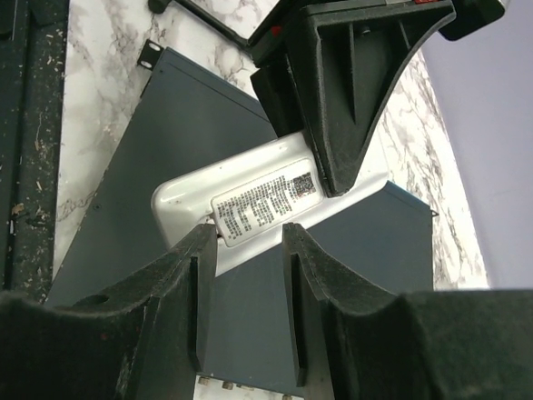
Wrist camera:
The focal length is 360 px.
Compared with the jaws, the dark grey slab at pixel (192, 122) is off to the left.
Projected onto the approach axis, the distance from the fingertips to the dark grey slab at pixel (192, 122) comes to 19.9 centimeters.
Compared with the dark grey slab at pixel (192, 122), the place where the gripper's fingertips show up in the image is lower.
